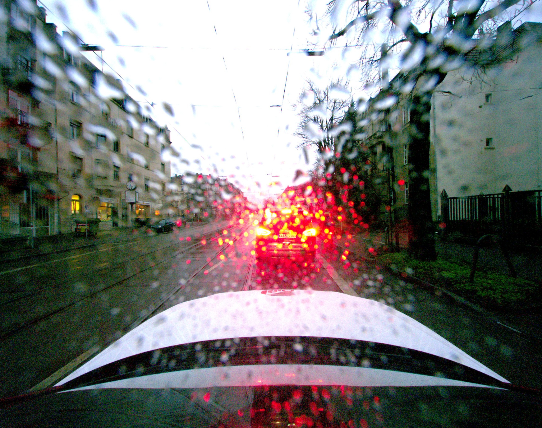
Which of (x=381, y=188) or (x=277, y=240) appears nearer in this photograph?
(x=277, y=240)

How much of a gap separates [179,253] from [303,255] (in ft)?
17.6

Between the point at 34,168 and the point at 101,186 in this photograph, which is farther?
the point at 101,186

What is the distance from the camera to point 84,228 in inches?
642

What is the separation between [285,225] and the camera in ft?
18.4

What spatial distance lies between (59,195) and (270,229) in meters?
21.8

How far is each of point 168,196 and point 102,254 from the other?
1239 inches

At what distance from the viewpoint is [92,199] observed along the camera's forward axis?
2062cm

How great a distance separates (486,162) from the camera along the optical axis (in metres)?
17.7

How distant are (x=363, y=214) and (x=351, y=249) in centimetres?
912

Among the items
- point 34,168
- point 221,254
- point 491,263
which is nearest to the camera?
point 491,263

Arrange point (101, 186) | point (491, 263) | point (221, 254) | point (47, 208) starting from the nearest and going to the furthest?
point (491, 263) < point (221, 254) < point (47, 208) < point (101, 186)

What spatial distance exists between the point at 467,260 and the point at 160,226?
916 inches

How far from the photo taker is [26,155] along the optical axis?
15615mm

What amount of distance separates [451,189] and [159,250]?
22486mm

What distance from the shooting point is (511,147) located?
16641 millimetres

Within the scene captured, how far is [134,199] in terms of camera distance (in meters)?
20.3

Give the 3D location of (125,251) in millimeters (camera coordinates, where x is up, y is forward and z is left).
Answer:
(-1718, 9031, 6641)

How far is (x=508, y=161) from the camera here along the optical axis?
16906 mm

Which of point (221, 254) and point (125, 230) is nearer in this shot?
point (221, 254)

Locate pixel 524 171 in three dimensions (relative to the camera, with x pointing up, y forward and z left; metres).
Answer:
(3.22, 15.86, -19.51)

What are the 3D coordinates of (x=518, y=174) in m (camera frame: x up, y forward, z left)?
(3.00, 16.23, -19.51)

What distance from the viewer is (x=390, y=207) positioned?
6906 mm
